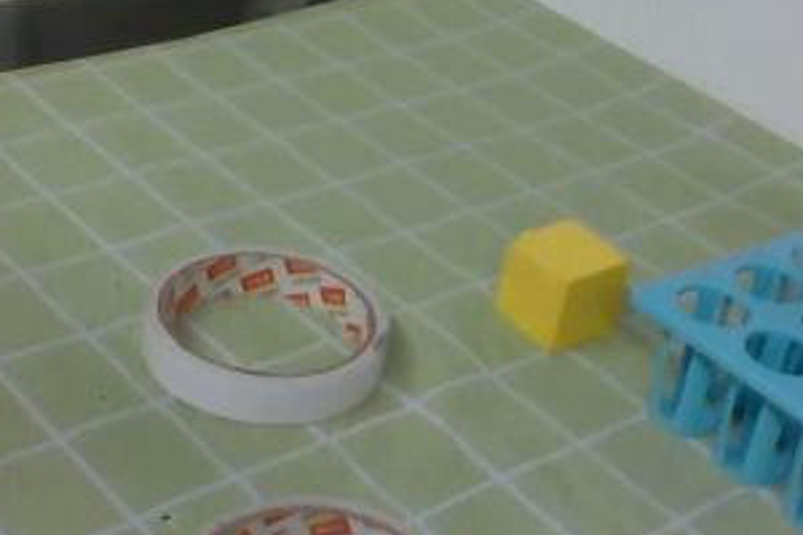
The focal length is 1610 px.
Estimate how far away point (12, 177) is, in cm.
72.4
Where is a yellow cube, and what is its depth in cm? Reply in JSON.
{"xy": [566, 274], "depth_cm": 63.9}
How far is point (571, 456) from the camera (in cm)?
59.3
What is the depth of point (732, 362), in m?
0.560
